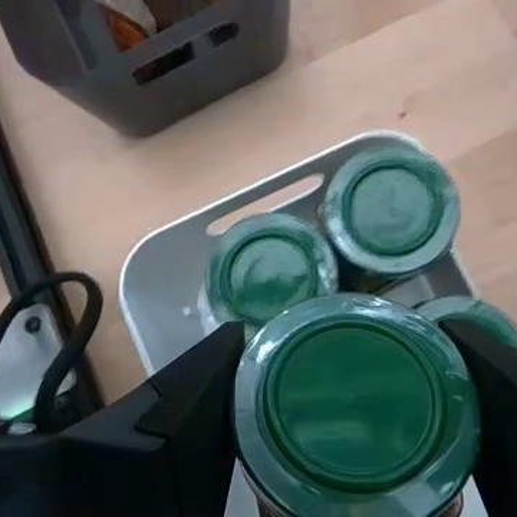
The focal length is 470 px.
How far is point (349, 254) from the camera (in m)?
0.154
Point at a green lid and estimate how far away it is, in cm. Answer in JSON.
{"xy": [270, 266], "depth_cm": 15.4}
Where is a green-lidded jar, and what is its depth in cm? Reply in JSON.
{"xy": [356, 411], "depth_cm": 7.9}
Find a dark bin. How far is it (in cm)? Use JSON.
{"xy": [142, 85], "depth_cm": 23.3}
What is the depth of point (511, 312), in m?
0.252
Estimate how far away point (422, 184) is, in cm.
15.5
